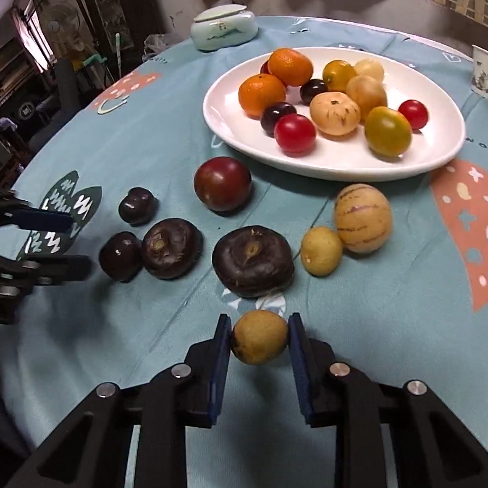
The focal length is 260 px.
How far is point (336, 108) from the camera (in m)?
0.173
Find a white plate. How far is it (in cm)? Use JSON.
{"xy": [445, 150], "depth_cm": 15.2}
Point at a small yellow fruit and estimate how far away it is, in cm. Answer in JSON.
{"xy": [321, 250], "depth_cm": 14.0}
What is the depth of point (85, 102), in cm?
187.2
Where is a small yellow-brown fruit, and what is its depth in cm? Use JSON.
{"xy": [260, 337], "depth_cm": 10.5}
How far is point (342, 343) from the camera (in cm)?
13.4
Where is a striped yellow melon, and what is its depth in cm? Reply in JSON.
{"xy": [363, 218], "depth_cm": 12.9}
